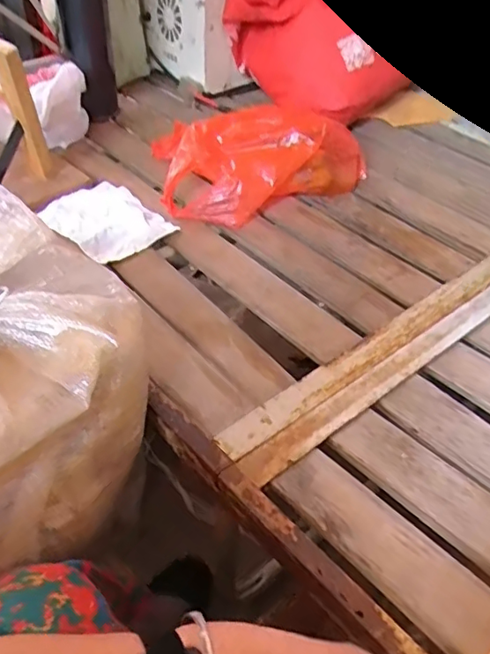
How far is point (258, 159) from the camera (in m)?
0.711
